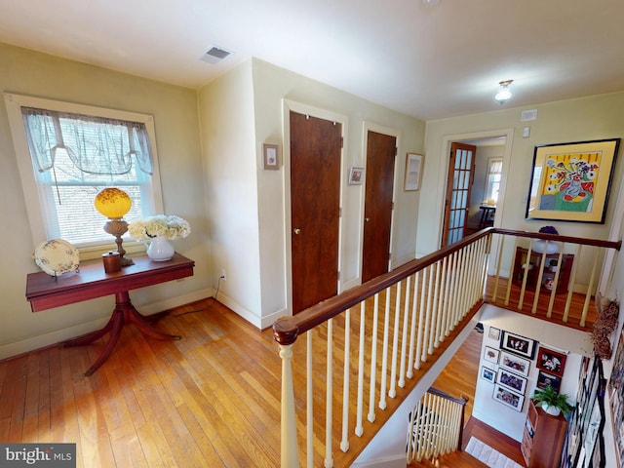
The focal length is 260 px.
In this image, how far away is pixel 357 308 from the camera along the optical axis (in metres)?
2.79

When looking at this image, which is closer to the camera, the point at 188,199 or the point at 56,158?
the point at 56,158

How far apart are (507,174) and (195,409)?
13.6ft

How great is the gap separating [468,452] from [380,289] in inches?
167

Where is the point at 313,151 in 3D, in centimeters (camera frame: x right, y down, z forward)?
(1, -79, 244)

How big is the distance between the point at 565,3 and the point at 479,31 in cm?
39

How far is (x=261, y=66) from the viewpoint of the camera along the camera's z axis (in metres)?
2.01

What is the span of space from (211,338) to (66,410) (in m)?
0.94

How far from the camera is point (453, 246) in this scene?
1954 millimetres

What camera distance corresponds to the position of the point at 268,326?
2.39 metres

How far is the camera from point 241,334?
2305 mm

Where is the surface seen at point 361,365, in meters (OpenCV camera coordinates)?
(0.26, 0.69, 1.35)

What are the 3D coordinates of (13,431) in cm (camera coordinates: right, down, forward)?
(-168, 111, 143)

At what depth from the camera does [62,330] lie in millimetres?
2184

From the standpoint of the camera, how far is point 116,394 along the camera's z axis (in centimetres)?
168

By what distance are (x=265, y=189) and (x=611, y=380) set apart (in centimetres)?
276

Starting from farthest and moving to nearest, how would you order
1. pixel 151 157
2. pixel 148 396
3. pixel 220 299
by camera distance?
pixel 220 299, pixel 151 157, pixel 148 396

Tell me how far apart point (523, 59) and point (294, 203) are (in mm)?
2122

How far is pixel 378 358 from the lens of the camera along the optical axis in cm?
198

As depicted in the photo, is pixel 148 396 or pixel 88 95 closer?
pixel 148 396

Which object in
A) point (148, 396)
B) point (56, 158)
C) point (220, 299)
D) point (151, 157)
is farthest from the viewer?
point (220, 299)

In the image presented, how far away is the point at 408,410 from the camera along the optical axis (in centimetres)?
174

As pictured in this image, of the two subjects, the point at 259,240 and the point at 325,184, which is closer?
the point at 259,240
